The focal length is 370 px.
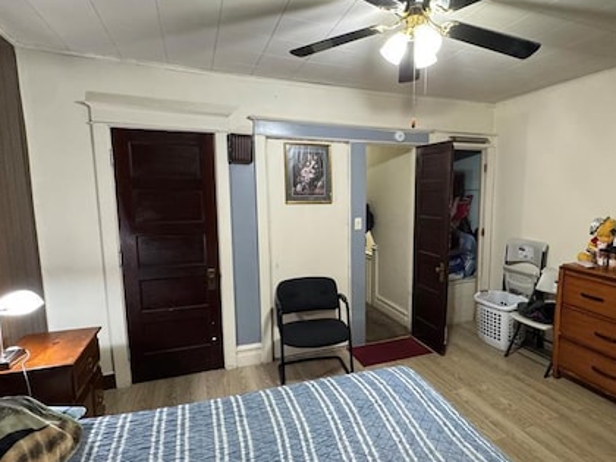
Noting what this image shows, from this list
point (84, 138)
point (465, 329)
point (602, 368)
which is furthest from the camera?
point (465, 329)

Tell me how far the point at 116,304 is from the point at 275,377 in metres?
1.34

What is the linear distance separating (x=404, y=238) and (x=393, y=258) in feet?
1.35

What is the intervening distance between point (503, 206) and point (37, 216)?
409 cm

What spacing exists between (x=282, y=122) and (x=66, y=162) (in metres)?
1.56

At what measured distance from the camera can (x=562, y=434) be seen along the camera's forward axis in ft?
6.58

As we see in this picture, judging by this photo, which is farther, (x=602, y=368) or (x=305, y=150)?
(x=305, y=150)

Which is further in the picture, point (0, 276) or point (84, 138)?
point (84, 138)

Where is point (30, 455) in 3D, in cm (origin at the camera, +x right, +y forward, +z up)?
(-79, 121, -66)

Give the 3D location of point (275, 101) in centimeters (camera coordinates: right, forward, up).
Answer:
(-23, 320, 108)

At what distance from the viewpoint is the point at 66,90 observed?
285 centimetres

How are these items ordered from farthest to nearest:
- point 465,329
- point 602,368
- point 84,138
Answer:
point 465,329 → point 84,138 → point 602,368

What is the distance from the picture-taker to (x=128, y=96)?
2.95m

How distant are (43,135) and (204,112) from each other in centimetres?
105

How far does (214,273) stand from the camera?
10.5ft

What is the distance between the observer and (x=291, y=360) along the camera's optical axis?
337 cm

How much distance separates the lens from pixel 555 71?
106 inches

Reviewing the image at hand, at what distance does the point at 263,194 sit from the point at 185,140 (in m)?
0.71

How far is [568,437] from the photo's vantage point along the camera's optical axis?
197 centimetres

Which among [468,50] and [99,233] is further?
[99,233]

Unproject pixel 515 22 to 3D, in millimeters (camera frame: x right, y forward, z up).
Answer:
(1183, 1940, 1175)

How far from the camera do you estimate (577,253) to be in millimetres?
2945

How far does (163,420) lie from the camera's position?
1.62m
